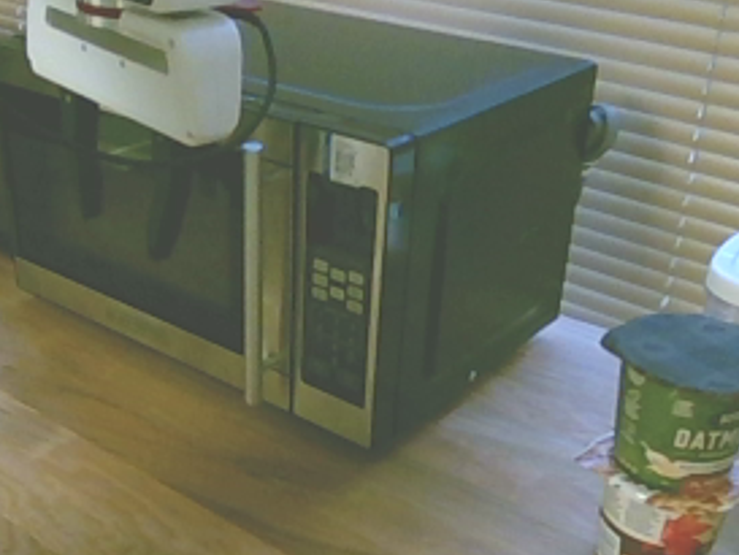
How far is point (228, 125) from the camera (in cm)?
65.7
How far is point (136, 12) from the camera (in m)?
0.640
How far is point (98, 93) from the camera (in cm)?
71.6
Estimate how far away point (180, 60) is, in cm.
62.9
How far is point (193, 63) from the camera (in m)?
0.626
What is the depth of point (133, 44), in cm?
67.4
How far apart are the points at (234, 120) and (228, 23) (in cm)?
5.7
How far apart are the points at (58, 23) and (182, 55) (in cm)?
15.1
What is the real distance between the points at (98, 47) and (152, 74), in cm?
6.0
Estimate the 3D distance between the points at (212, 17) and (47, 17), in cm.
16.0
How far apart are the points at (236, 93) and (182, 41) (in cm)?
4.9
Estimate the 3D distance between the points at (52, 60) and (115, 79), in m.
0.077
